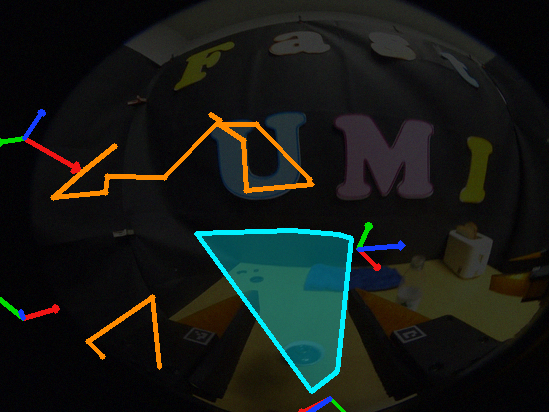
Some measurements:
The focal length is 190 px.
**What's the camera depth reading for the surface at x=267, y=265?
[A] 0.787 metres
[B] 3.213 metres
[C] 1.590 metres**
A

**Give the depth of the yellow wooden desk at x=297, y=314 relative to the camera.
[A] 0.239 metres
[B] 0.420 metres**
B

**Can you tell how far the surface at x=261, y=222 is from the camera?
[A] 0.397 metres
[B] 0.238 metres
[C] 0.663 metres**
C

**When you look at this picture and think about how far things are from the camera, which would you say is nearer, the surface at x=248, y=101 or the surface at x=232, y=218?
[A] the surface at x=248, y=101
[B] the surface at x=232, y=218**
A

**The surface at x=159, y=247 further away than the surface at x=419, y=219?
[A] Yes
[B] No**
A

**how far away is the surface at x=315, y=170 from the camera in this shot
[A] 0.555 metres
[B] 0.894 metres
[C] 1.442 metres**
A

